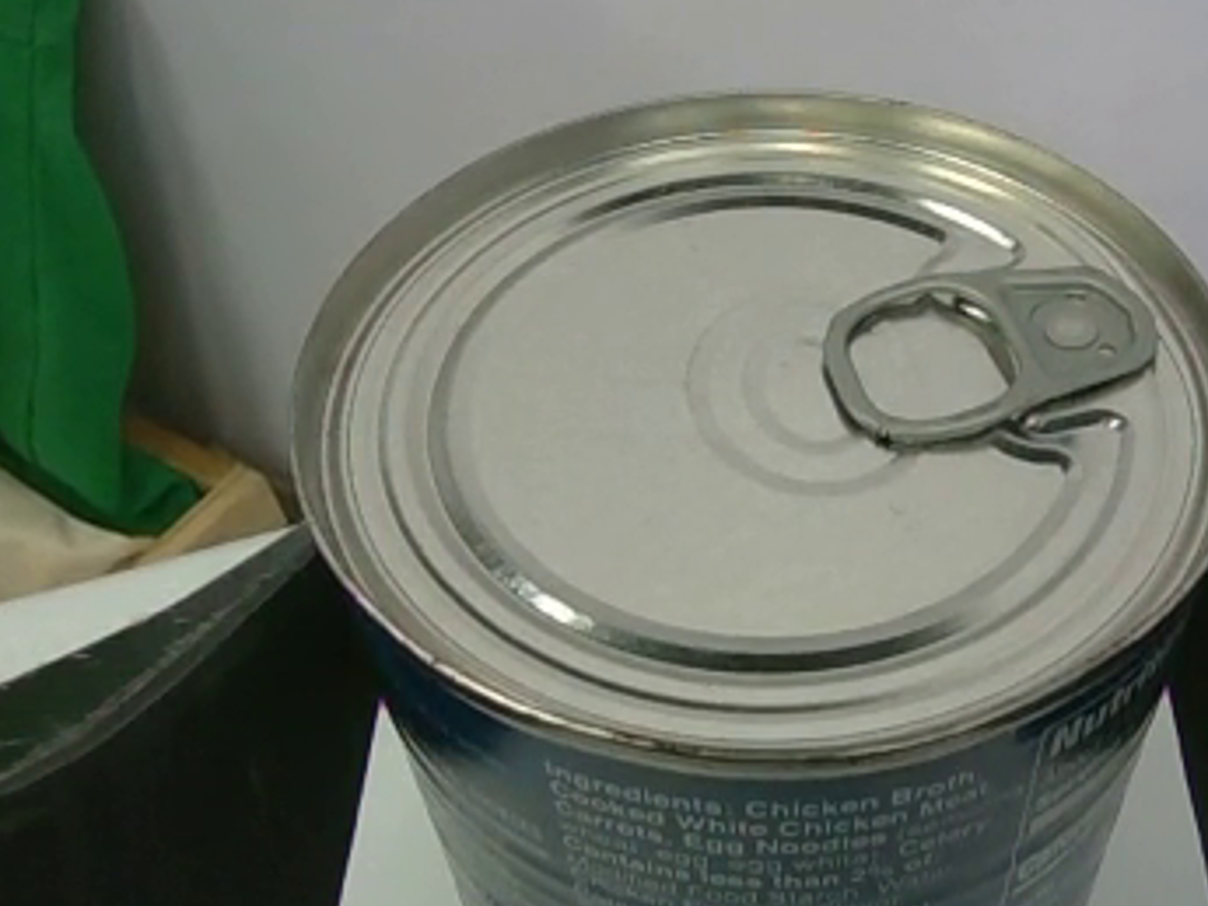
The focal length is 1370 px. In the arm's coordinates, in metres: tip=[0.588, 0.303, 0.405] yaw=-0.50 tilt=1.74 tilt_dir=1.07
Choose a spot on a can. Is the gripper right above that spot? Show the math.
Can: at (772, 456)
Going straight down, the gripper lands at: (774, 547)
Gap right in the picture ~ 0.001 m
Gap up in the picture ~ -0.013 m (measured in the arm's xy plane; from this camera angle, the point appears above the landing spot)
Picture right, in the arm's axes = (cos(yaw), sin(yaw)) = (cos(-0.50), sin(-0.50)) = (0.878, -0.479)
Picture up, in the arm's axes = (-sin(yaw), cos(yaw)) = (0.479, 0.878)
Move = gap right * picture right + gap up * picture up = 0.001 * (0.878, -0.479) + (-0.013) * (0.479, 0.878) = (-0.005, -0.012) m
New position = tip + move = (0.588, 0.303) + (-0.005, -0.012) = (0.583, 0.291) m
Length of the move = sqrt((-0.005)**2 + (-0.012)**2) = 0.013 m
Lined up (within 0.02 m)? 0.013 < 0.02, so yes
